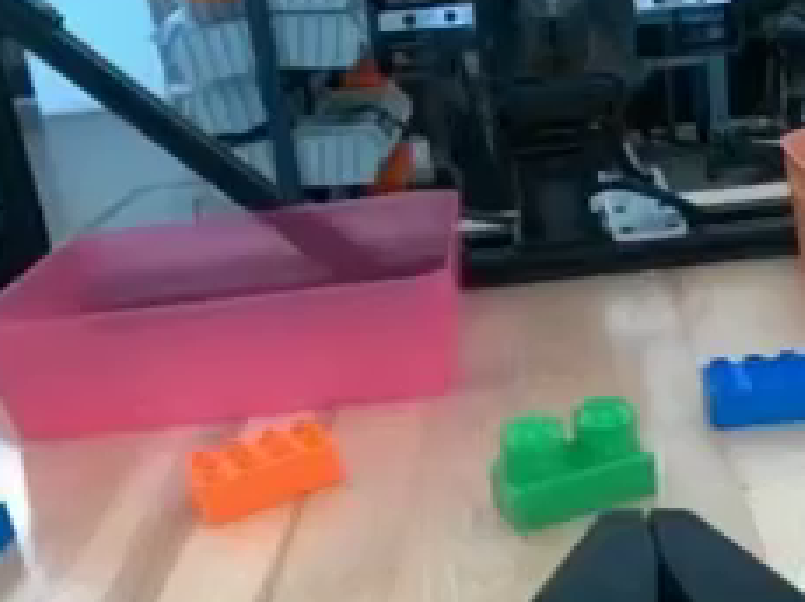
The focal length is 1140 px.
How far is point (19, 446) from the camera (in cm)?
57.8
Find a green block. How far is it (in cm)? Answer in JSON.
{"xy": [565, 477], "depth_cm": 44.8}
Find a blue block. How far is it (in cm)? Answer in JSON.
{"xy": [764, 390], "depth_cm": 50.4}
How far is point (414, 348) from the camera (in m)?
0.572
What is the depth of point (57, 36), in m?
0.692
